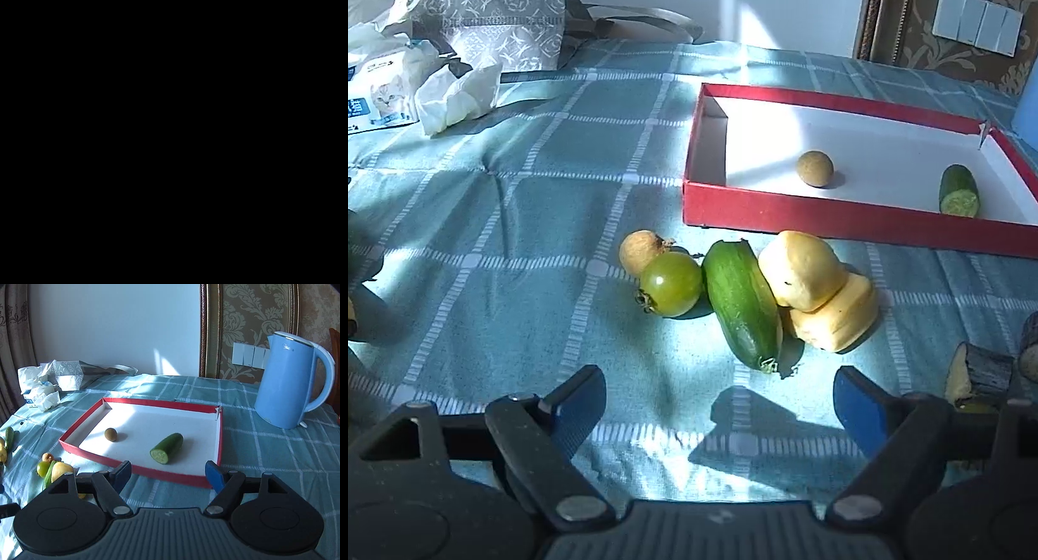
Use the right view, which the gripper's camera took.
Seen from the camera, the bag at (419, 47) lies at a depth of 410 mm.
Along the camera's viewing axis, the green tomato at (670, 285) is 246 mm out.
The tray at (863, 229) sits 304 mm from the camera.
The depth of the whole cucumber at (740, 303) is 233 mm.
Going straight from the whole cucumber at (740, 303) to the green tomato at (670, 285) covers 38 mm.
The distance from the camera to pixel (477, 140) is 392 mm.
